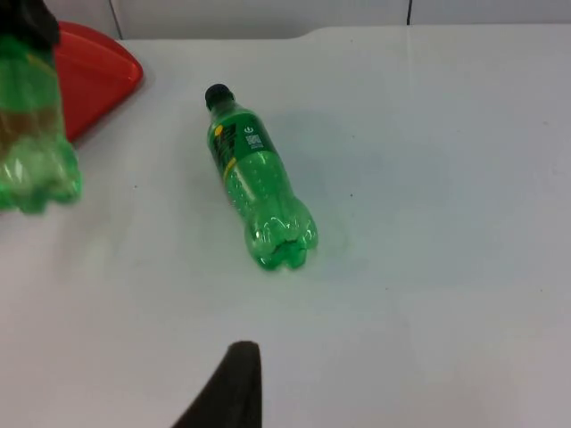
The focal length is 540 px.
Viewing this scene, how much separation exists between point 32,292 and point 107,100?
0.835 ft

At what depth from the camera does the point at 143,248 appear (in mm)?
498

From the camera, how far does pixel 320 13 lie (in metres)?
0.72

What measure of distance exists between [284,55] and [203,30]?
0.14m

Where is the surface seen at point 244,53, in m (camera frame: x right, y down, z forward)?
(-0.051, -0.226, 0.698)

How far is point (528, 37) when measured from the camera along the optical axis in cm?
68.2

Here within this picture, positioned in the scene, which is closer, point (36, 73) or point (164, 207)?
point (36, 73)

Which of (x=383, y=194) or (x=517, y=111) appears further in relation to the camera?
(x=517, y=111)

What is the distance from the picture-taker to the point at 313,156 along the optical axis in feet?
1.85

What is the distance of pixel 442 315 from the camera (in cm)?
43.4

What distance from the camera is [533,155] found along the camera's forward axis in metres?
0.55

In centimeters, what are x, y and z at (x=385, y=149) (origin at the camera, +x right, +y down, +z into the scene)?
(10.5, -8.3, 56.4)

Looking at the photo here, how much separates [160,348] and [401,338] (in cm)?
18.9

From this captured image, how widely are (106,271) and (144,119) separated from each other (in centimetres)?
21.4

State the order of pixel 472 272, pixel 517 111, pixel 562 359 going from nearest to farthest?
pixel 562 359 < pixel 472 272 < pixel 517 111

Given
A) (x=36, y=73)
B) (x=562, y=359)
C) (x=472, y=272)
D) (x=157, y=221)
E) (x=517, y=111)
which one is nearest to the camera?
(x=36, y=73)

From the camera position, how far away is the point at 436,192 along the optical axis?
52.1cm

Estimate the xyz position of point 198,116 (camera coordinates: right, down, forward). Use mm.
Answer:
(-98, -129, 619)

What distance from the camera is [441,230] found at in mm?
490

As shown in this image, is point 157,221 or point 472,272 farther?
point 157,221

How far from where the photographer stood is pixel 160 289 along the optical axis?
467mm

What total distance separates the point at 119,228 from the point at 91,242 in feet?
0.09

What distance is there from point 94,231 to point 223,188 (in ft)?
0.42
